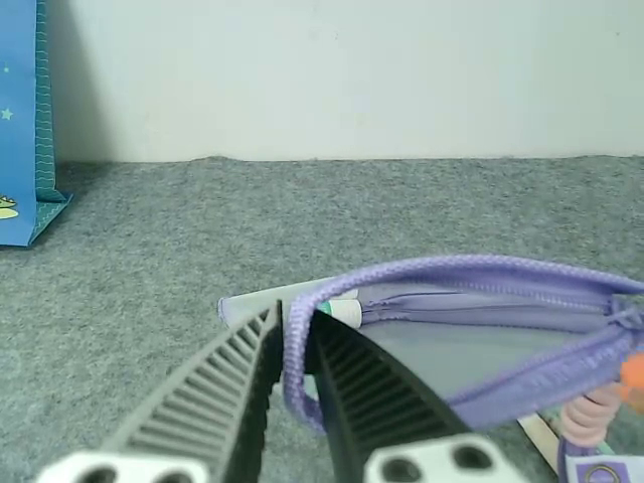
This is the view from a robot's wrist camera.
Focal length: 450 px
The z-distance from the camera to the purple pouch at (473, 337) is 16.1 cm.
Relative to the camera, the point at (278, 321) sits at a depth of 12.6 cm.
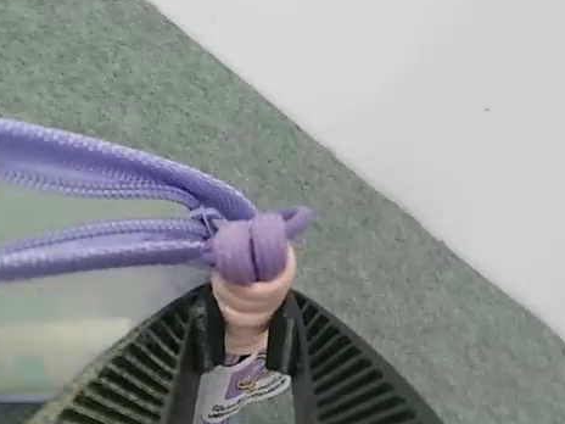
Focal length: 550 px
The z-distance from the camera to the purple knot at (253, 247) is 11.2 cm.
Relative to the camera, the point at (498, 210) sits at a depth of 51.2 cm.
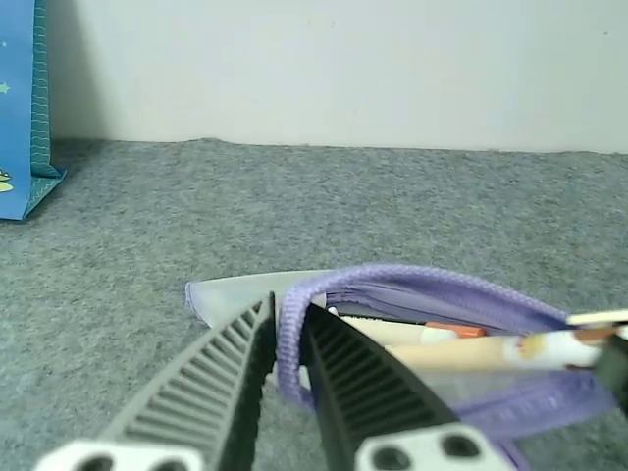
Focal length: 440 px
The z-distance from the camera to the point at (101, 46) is 43.6 cm.
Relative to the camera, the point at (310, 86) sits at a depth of 46.4 cm.
